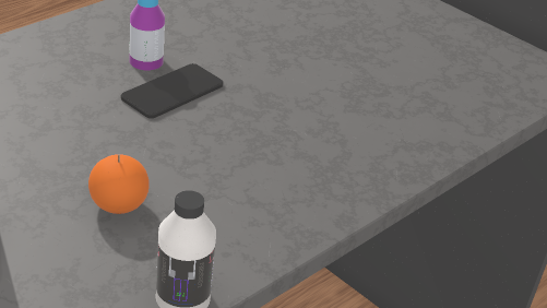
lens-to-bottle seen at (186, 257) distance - 0.96 m
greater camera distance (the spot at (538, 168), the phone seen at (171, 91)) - the spot at (538, 168)
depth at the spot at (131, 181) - 1.10 m
